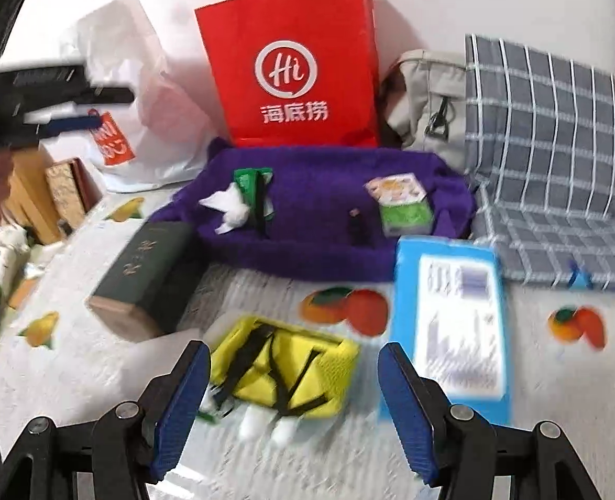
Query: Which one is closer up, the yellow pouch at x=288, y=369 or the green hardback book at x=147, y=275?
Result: The yellow pouch is in front.
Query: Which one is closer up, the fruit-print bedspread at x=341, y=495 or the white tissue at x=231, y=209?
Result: The fruit-print bedspread is in front.
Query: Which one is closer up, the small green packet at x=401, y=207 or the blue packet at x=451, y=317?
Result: The blue packet is in front.
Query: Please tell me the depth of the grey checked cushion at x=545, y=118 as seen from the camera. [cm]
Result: Estimated at 29.3 cm.
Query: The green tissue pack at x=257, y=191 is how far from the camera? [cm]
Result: Roughly 42.2 cm from the viewpoint.
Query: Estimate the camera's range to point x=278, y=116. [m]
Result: About 0.438 m from the camera.
